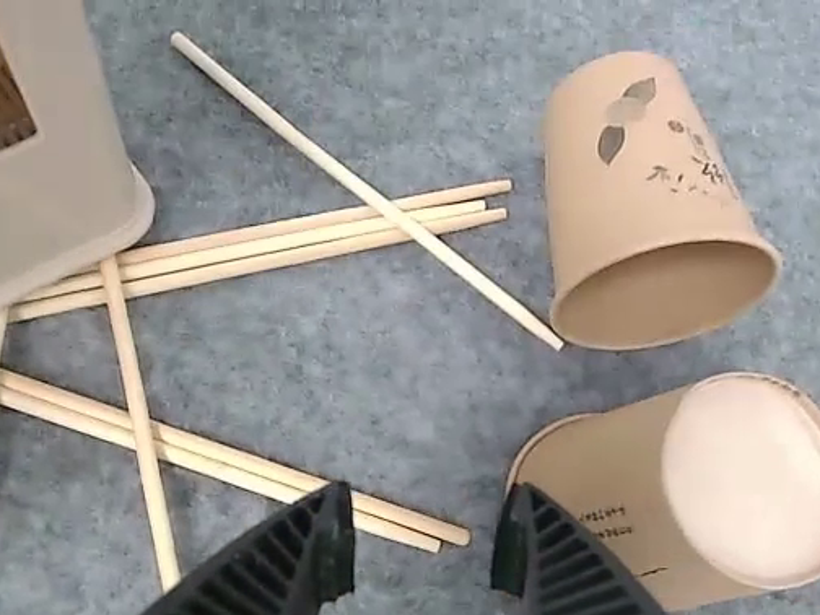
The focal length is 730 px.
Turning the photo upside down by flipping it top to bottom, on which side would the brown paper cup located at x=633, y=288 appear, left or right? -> Right.
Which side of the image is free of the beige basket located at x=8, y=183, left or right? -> Right.
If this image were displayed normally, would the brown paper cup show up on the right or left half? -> Right.
